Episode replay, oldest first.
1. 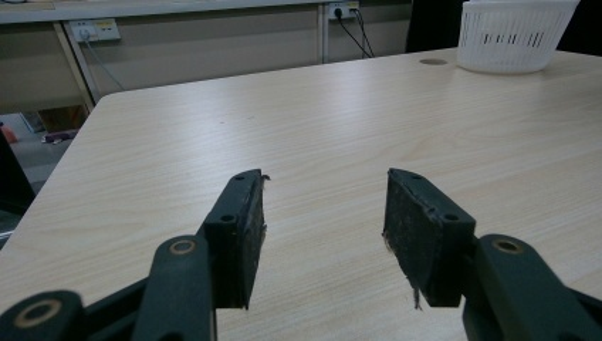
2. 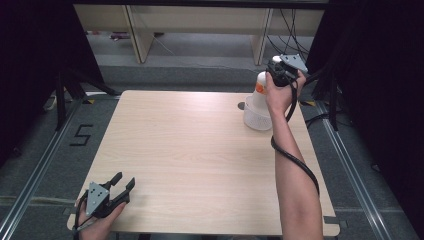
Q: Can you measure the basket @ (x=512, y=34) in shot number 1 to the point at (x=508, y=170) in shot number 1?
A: about 31.8 cm
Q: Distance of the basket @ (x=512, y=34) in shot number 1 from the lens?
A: about 44.7 cm
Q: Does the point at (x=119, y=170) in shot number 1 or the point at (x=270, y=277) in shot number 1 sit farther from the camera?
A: the point at (x=119, y=170) in shot number 1
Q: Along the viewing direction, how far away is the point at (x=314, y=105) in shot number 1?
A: about 39.9 cm
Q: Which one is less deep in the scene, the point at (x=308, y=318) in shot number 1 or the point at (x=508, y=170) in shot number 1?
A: the point at (x=308, y=318) in shot number 1
